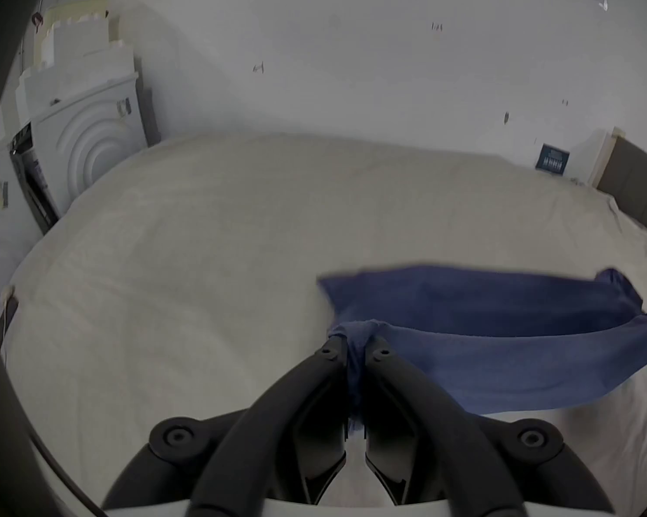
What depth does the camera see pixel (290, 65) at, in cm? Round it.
71 cm
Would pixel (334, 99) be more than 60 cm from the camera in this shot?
Yes
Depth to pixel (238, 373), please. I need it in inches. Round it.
10 in
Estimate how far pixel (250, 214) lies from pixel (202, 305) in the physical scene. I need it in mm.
204 mm
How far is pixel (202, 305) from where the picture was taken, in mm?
314 mm
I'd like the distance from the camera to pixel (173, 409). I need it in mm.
215 mm
